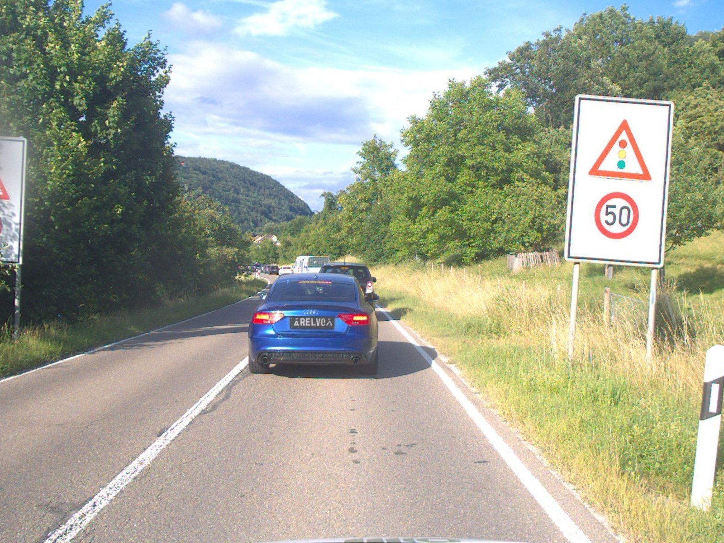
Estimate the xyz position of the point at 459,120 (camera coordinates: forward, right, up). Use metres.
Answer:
(46.67, 6.26, 9.21)

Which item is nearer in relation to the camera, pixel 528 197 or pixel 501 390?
pixel 501 390

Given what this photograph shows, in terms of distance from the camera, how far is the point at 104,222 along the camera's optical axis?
17.3 meters

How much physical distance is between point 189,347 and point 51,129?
23.2ft

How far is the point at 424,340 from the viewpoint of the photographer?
15709mm

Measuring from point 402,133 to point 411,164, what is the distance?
6.70 feet

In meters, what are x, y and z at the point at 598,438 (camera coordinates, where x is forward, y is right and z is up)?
(6.01, 1.95, -1.31)

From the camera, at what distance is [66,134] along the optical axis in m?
15.9

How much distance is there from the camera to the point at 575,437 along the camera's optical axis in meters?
6.33

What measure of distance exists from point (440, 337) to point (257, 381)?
6911 millimetres

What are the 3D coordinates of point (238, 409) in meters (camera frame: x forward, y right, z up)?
(7.83, -1.32, -1.40)

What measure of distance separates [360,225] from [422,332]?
61.5 m

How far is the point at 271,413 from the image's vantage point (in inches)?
299

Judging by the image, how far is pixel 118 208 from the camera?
16515mm

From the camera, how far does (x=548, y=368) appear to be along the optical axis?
9202 millimetres

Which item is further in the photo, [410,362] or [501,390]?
[410,362]

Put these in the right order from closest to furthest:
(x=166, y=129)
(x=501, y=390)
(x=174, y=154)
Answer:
(x=501, y=390), (x=166, y=129), (x=174, y=154)

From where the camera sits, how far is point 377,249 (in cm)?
7293

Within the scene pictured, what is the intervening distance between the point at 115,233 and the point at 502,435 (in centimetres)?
1305

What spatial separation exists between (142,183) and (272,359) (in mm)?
11020

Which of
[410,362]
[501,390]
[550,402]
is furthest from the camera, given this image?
[410,362]

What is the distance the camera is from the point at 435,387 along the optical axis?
9.29 metres

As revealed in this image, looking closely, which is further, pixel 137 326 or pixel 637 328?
pixel 137 326
